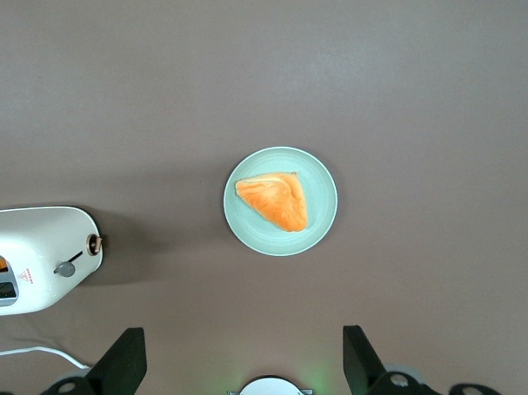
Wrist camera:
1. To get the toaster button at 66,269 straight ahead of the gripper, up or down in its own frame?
down
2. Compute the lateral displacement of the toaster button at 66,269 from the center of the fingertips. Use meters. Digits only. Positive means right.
-0.291
